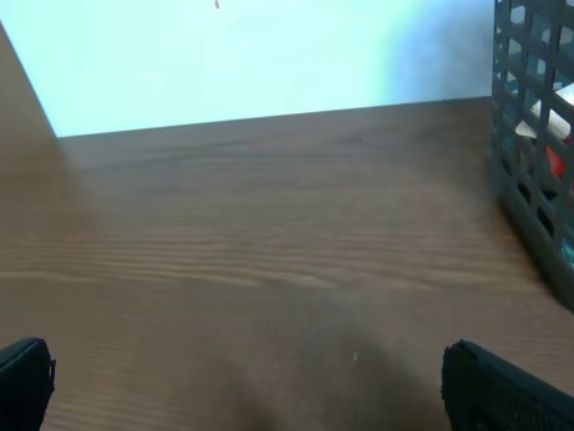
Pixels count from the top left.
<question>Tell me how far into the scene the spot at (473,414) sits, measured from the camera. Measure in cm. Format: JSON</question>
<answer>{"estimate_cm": 8.5}</answer>
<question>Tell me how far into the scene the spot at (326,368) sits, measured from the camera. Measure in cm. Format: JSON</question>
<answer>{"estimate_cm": 27.4}</answer>
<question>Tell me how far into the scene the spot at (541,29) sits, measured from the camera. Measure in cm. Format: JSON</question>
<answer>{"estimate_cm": 26.0}</answer>
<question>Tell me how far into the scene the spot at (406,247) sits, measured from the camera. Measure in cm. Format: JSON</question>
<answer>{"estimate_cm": 36.0}</answer>
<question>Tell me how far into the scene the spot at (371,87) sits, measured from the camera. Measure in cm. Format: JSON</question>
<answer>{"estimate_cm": 59.2}</answer>
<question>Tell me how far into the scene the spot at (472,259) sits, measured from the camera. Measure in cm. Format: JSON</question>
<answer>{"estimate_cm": 33.9}</answer>
